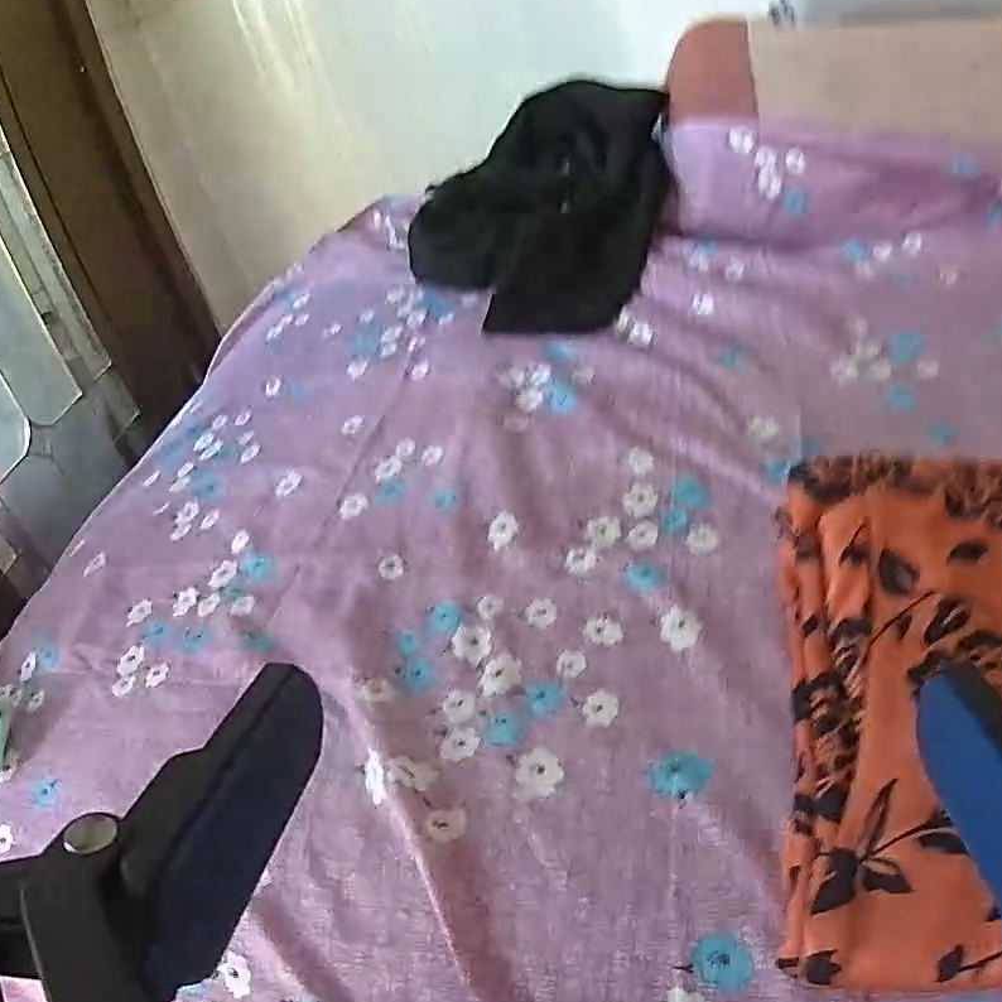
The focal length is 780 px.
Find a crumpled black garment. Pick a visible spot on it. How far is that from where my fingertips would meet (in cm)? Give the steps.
Where the fingertips would meet: pixel (612, 656), depth ≈ 13.1 cm
Crumpled black garment: pixel (555, 207), depth ≈ 73.1 cm
Forward = object depth - fingertip depth = 73.1 - 13.1 = 60.0 cm
Right of the fingertips ≈ -5.6 cm
Down from the fingertips ≈ -27.6 cm
Distance = sqrt(forward^2 + right^2 + down^2) = sqrt(60.0^2 + (-5.6)^2 + (-27.6)^2) = 66.3 cm
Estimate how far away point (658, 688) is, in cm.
35.4
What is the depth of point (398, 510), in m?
0.513
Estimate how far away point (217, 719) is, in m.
0.382
